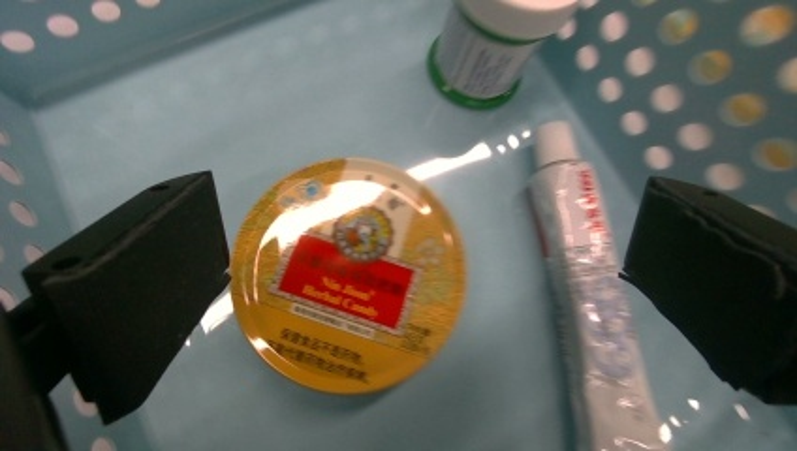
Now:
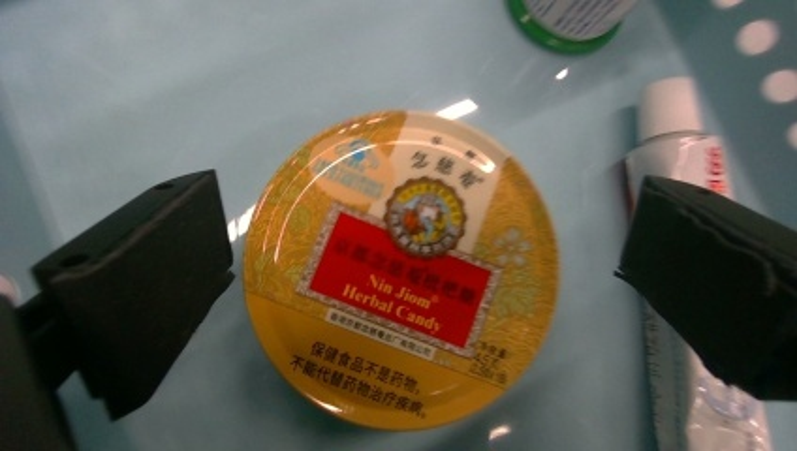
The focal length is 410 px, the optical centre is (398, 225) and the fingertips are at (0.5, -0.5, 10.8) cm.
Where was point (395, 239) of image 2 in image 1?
[341, 250]
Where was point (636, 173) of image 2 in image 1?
[535, 194]
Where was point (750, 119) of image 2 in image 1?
[620, 148]
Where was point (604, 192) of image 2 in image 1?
[516, 211]
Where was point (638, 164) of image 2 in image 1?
[535, 186]
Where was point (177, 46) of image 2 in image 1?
[182, 121]
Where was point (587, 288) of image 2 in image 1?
[511, 287]
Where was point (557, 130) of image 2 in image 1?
[475, 167]
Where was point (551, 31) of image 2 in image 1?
[465, 94]
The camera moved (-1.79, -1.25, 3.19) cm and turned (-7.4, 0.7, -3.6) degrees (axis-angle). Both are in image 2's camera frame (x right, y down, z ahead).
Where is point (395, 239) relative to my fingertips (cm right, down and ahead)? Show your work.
Same point in image 1: (341, 250)
Lens distortion: small
Corrected for the turn = (341, 250) rotated by (7.4, -0.7, 3.6) degrees = (336, 193)
Parallax in x = 336 - 395 = -59 px
Pixels from centre = 336 - 398 = -62 px
Depth = (focal length * move right - pixels from centre * move ahead) / parallax = (410 * (-1.79) - (-62) * 3.19) / (-59) = (-733.9 - (-197.78)) / (-59) = -536.12 / (-59) = 9.1 cm
Right of the camera = (x - centre x) * depth / focal length = (395 - 398) * 9.1 / 410 = -0.1 cm
Down from the camera = (y - centre y) * depth / focal length = (239 - 225) * 9.1 / 410 = 0.3 cm
Offset = (right, down, depth) - fingertips = (-0.1, 0.3, 9.1) - (0.5, -0.5, 10.8) = (-0.6, 0.8, -1.7) cm
Between the fingers? yes
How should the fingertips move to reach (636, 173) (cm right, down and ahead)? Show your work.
Same point in image 1: (535, 194)
Lens distortion: small
Corrected for the turn = (535, 194) rotated by (7.4, -0.7, 3.6) degrees = (535, 149)
Parallax in x = 535 - 636 = -101 px
Pixels from centre = 535 - 398 = 137 px
Depth = (focal length * move right - pixels from centre * move ahead) / parallax = (410 * (-1.79) - 137 * 3.19) / (-101) = (-733.9 - 437.03) / (-101) = -1170.93 / (-101) = 11.6 cm
Right of the camera = (x - centre x) * depth / focal length = (636 - 398) * 11.6 / 410 = 6.7 cm
Down from the camera = (y - centre y) * depth / focal length = (173 - 225) * 11.6 / 410 = -1.5 cm
Offset = (right, down, depth) - fingertips = (6.7, -1.5, 11.6) - (0.5, -0.5, 10.8) = (6.2, -1.0, 0.8) cm
Between the fingers? no
